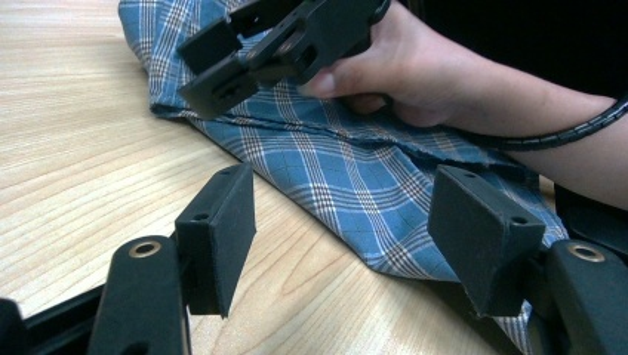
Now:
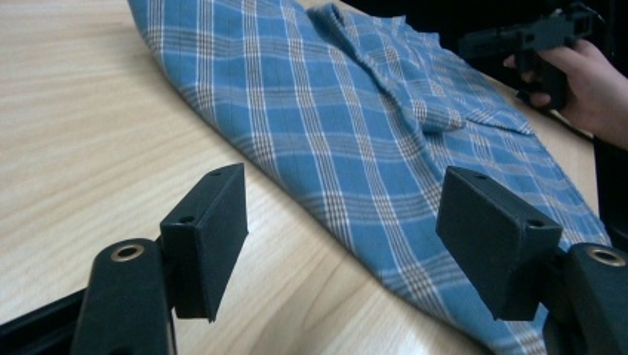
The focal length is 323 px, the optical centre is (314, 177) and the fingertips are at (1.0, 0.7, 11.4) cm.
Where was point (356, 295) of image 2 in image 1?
[333, 265]
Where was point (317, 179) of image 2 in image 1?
[304, 173]
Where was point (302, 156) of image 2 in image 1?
[290, 153]
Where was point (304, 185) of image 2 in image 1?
[292, 178]
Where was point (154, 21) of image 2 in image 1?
[146, 33]
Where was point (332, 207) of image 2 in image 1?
[319, 197]
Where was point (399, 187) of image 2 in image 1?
[377, 182]
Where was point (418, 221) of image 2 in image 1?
[397, 208]
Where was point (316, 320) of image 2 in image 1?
[294, 285]
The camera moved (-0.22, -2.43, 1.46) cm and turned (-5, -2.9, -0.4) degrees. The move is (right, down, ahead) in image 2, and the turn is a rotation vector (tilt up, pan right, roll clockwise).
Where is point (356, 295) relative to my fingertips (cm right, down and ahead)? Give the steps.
Same point in image 1: (333, 265)
Lens distortion: small
Corrected for the turn = (333, 265) rotated by (5, 2.9, 0.4) degrees = (348, 236)
Shift in y = 236 - 295 = -59 px
Pixels from centre = 236 - 177 = 59 px
Depth = (focal length * move down - pixels from centre * move ahead) / shift = (323 * (-2.43) - 59 * 1.46) / (-59) = (-784.89 - 86.14) / (-59) = -871.03 / (-59) = 14.8 cm
Right of the camera = (x - centre x) * depth / focal length = (356 - 314) * 14.8 / 323 = 1.9 cm
Down from the camera = (y - centre y) * depth / focal length = (295 - 177) * 14.8 / 323 = 5.4 cm
Offset = (right, down, depth) - fingertips = (1.9, 5.4, 14.8) - (1.0, 0.7, 11.4) = (0.9, 4.7, 3.4) cm
Would the fingertips close on that exact spot? no
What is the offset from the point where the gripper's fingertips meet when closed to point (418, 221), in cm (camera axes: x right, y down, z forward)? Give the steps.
Same point in image 1: (397, 208)
Lens distortion: small
Corrected for the turn = (397, 208) rotated by (5, 2.9, 0.4) degrees = (414, 181)
Shift in y = 181 - 221 = -40 px
Pixels from centre = 181 - 177 = 4 px
Depth = (focal length * move down - pixels from centre * move ahead) / shift = (323 * (-2.43) - 4 * 1.46) / (-40) = (-784.89 - 5.84) / (-40) = -790.73 / (-40) = 19.8 cm
Right of the camera = (x - centre x) * depth / focal length = (418 - 314) * 19.8 / 323 = 6.4 cm
Down from the camera = (y - centre y) * depth / focal length = (221 - 177) * 19.8 / 323 = 2.7 cm
Offset = (right, down, depth) - fingertips = (6.4, 2.7, 19.8) - (1.0, 0.7, 11.4) = (5.4, 2.0, 8.4) cm
Would the fingertips close on that exact spot? no
